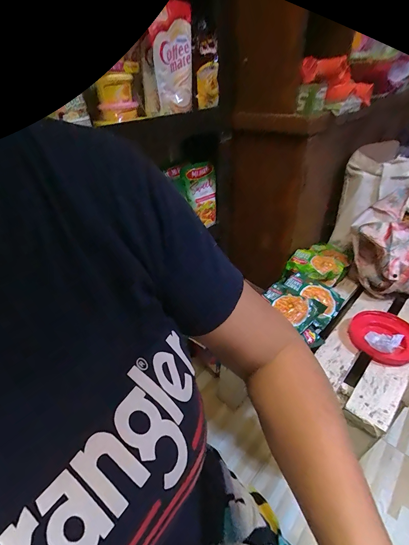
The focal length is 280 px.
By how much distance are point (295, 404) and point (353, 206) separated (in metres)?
0.802

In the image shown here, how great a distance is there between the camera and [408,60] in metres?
1.059

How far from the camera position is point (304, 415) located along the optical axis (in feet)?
0.740

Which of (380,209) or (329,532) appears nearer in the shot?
(329,532)

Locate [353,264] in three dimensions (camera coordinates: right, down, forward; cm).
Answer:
(43.0, -2.2, 80.9)

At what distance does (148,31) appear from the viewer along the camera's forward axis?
0.524 meters

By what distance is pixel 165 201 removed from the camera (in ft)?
0.687

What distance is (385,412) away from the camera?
20.91 inches

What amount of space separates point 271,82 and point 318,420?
29.16 inches

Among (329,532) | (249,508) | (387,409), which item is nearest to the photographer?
(329,532)

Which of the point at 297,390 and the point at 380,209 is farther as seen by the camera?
the point at 380,209

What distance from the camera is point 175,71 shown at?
571 mm

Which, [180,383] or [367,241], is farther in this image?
[367,241]

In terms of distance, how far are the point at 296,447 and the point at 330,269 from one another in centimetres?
60.8

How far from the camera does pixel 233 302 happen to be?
0.247 metres

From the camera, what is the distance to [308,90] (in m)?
0.632

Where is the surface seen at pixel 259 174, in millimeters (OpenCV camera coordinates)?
(151, -267, 765)

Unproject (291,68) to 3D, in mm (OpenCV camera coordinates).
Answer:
(202, -474, 652)

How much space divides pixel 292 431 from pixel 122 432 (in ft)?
0.465

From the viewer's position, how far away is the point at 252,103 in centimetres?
70.8

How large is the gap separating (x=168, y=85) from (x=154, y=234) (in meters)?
0.510

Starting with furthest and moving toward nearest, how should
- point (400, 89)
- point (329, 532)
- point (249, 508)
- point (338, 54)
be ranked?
1. point (400, 89)
2. point (338, 54)
3. point (249, 508)
4. point (329, 532)

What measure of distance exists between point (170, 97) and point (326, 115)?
0.387 metres
